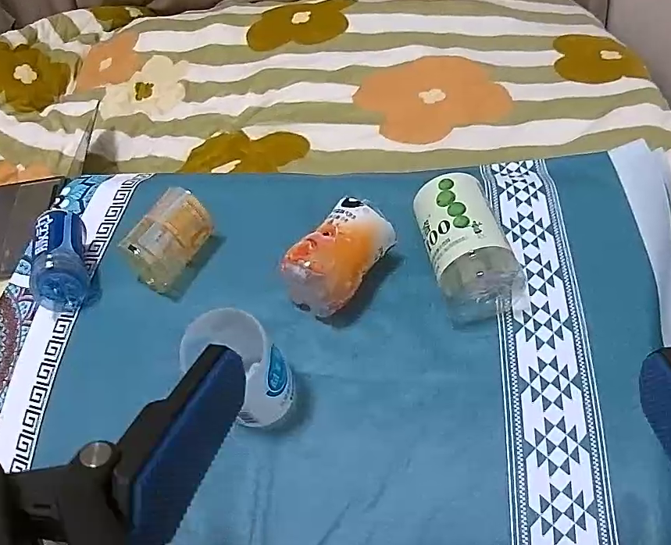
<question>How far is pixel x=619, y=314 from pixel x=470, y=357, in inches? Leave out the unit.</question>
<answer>5.0</answer>
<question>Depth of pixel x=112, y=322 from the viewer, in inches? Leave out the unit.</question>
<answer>16.4</answer>
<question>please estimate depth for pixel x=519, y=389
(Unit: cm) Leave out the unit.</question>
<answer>32.2</answer>
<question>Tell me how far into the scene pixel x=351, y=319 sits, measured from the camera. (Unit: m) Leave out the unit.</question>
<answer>0.381</answer>
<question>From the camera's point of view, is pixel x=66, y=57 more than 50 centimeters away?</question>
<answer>yes</answer>
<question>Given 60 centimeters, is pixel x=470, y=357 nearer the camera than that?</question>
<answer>yes</answer>
